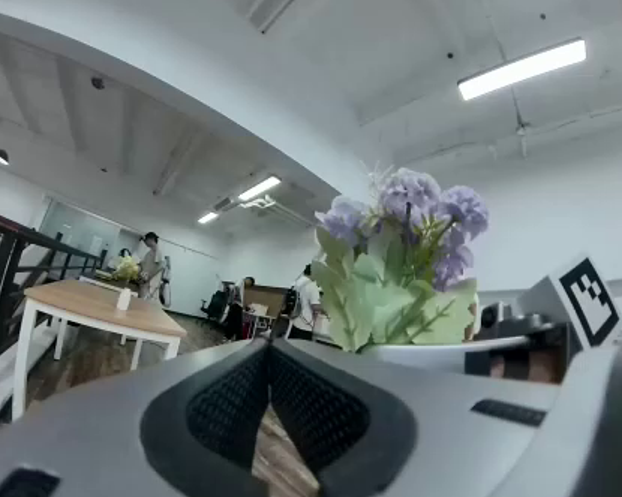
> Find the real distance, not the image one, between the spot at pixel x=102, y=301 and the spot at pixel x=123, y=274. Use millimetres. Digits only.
253
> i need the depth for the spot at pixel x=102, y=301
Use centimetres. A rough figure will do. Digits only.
96
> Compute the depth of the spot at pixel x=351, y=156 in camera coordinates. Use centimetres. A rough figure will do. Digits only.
240
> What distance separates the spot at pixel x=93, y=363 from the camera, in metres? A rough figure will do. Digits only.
1.42
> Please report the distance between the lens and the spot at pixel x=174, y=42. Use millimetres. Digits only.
1038
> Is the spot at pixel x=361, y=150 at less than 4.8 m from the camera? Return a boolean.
true
